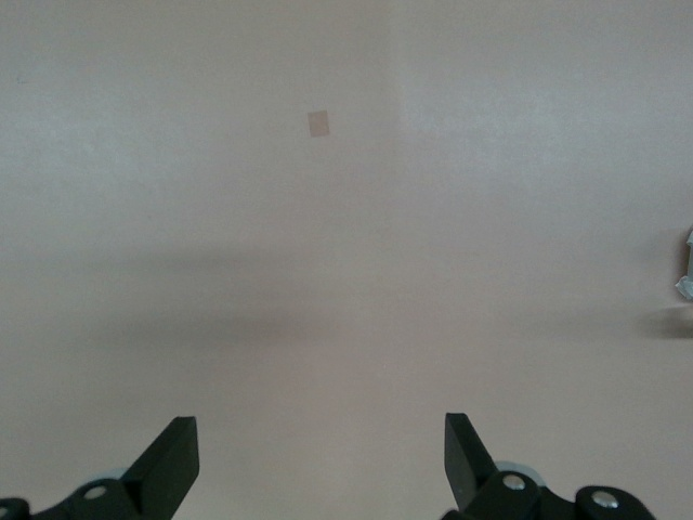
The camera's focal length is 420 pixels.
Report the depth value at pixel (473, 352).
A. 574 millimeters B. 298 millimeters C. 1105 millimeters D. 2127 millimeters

A

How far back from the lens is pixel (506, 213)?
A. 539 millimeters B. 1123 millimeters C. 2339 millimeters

A

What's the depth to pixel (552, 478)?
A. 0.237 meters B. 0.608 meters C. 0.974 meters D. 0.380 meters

B

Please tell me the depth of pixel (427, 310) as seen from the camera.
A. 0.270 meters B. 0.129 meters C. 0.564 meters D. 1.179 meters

C

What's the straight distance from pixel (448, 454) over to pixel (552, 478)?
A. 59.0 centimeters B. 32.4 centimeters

A

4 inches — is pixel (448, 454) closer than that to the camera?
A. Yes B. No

B

